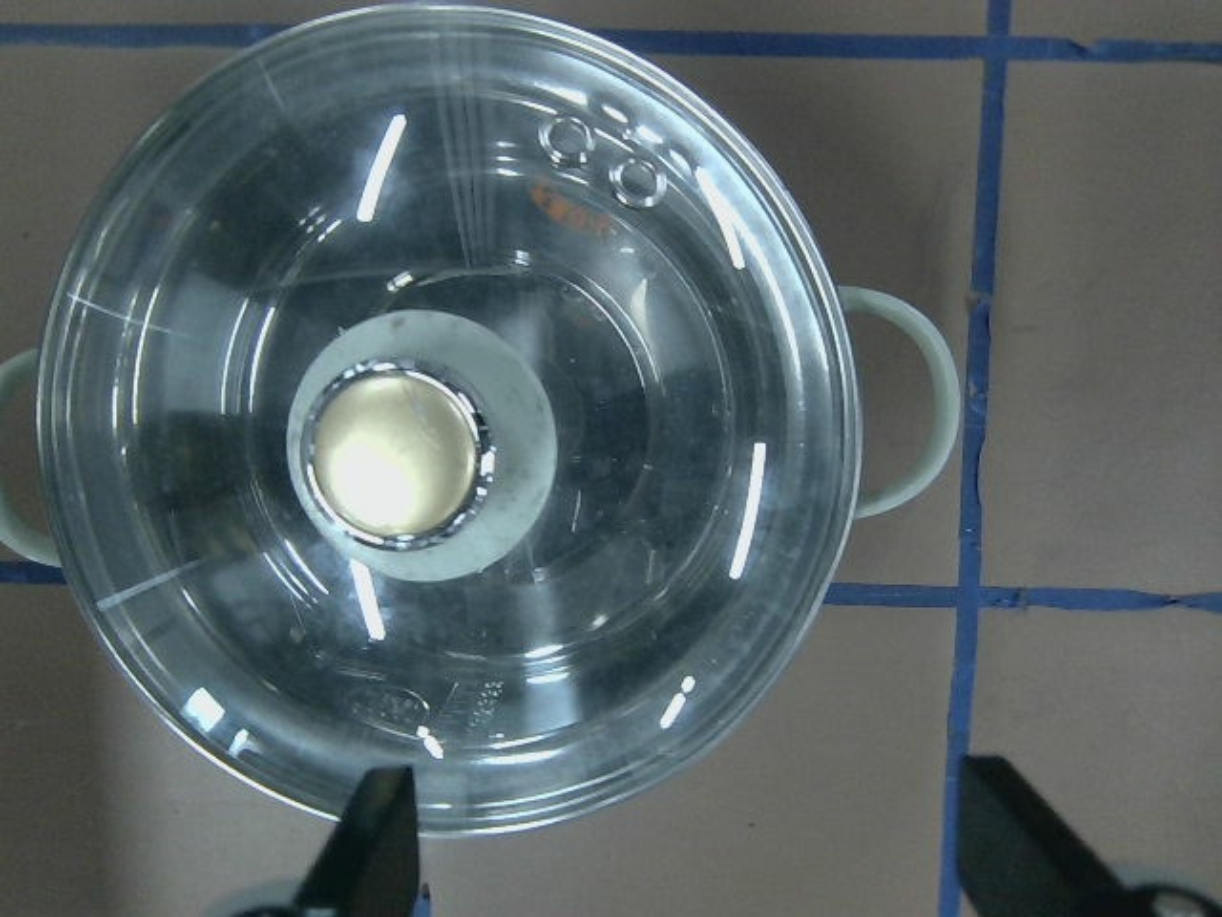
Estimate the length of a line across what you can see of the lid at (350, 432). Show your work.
Actual size ≈ 24.1 cm
Endpoints: (44, 476), (848, 361)
Apparent size = √((848 - 44)² + (476 - 361)²) = 812 px
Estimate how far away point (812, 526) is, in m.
0.267
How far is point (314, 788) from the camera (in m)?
0.269
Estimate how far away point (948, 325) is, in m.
0.389
